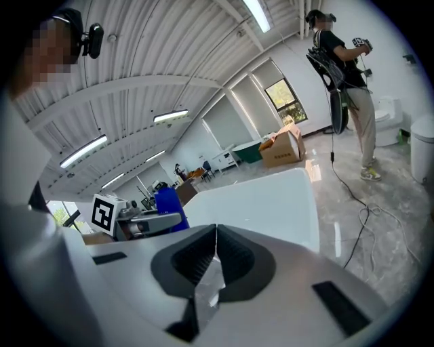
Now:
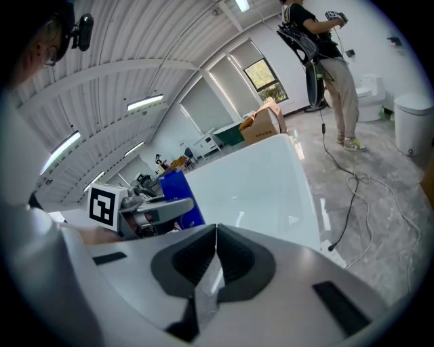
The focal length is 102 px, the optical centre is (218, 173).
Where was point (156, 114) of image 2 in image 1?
[179, 127]
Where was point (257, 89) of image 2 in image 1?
[277, 108]
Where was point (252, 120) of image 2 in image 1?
[272, 142]
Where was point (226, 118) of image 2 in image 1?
[246, 135]
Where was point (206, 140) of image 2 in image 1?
[225, 156]
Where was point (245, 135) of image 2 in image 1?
[264, 155]
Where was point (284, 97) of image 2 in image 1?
[303, 117]
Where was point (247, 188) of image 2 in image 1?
[264, 213]
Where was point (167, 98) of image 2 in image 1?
[190, 113]
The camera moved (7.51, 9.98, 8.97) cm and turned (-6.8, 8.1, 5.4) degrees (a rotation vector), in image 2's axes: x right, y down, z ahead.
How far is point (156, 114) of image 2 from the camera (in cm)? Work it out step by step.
Match in image 1: (179, 127)
Lens distortion: too large to triangulate
Depth ≈ 362.8 cm
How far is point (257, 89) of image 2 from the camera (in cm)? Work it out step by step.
Match in image 1: (277, 108)
Lens distortion: too large to triangulate
Depth ≈ 249.5 cm
